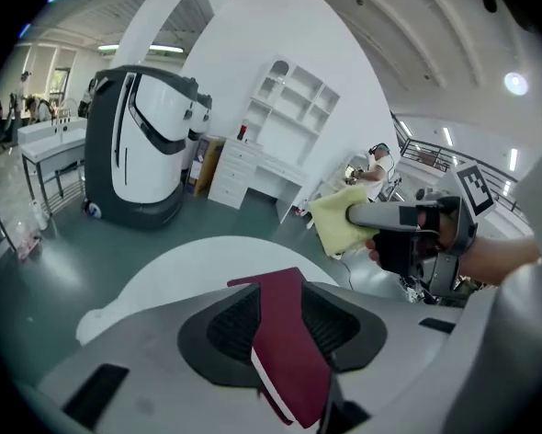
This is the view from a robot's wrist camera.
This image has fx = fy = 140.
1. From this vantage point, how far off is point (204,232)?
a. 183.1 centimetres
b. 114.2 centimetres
b. 114.2 centimetres
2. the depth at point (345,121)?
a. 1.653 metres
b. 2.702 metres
a. 1.653 metres
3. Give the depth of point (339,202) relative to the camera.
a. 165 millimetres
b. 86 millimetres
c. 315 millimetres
a. 165 millimetres
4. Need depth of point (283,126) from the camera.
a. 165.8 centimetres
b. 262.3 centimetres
a. 165.8 centimetres
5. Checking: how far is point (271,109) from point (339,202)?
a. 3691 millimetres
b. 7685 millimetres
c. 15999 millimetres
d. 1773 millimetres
d. 1773 millimetres
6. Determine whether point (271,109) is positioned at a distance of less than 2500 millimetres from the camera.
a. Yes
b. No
a. Yes
